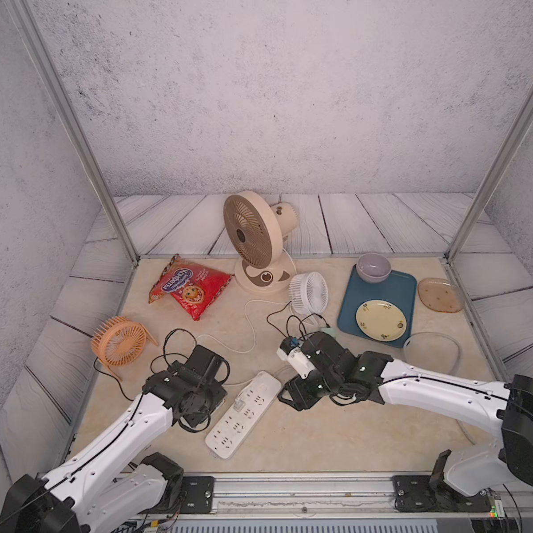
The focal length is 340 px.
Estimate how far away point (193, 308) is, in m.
1.027
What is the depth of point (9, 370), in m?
0.687
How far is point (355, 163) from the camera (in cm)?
100.4
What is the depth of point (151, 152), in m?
0.973
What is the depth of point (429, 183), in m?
1.051
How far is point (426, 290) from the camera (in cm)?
113.5
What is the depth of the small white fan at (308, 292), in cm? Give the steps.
Opposite edges: (290, 280), (327, 305)
Actual size ≈ 14.1 cm
Size in pixels = √((327 − 290)² + (305 − 280)²) = 45 px
Depth = focal length × actual size ÷ size in pixels = 340 × 14.1 ÷ 45 = 106.5 cm
